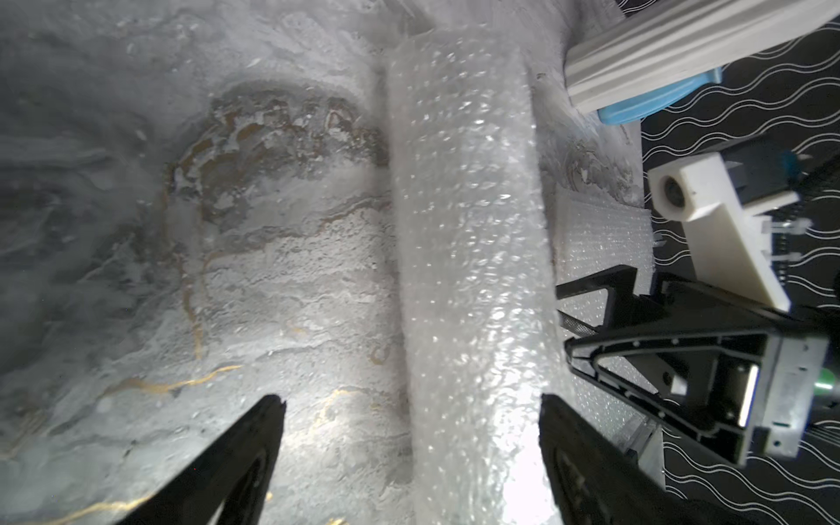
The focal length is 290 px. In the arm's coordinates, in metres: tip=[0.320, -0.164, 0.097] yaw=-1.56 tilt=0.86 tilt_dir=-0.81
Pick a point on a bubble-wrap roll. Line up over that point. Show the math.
Bubble-wrap roll: pixel (477, 290)
Going straight down, the gripper lands at: (314, 359)
Error right in the image ≈ 0.050 m
Error up in the image ≈ 0.035 m
Image right, in the arm's axes = (cos(yaw), sin(yaw)) = (cos(-1.56), sin(-1.56)) = (0.011, -1.000)
Image up, in the arm's axes = (-sin(yaw), cos(yaw)) = (1.000, 0.011)
Move = error right × image right + error up × image up = 0.050 × (0.011, -1.000) + 0.035 × (1.000, 0.011) = (0.036, -0.050) m
Goal = tip + move = (0.320, -0.164) + (0.036, -0.050) = (0.356, -0.214) m
Length of the move = √(0.036² + (-0.050)²) = 0.062 m
Lined up already (within 0.02 m)? 0.062 ≥ 0.02, so no
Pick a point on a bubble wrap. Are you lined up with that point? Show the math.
Bubble wrap: pixel (602, 230)
Going straight down, the gripper lands at: (314, 359)
Error right in the image ≈ 0.422 m
Error up in the image ≈ 0.100 m
Image right, in the arm's axes = (cos(yaw), sin(yaw)) = (cos(-1.56), sin(-1.56)) = (0.011, -1.000)
Image up, in the arm's axes = (-sin(yaw), cos(yaw)) = (1.000, 0.011)
Move = error right × image right + error up × image up = 0.422 × (0.011, -1.000) + 0.100 × (1.000, 0.011) = (0.105, -0.421) m
Goal = tip + move = (0.320, -0.164) + (0.105, -0.421) = (0.425, -0.585) m
Length of the move = √(0.105² + (-0.421)²) = 0.434 m
Lined up (within 0.02 m)? 0.434 ≥ 0.02, so no
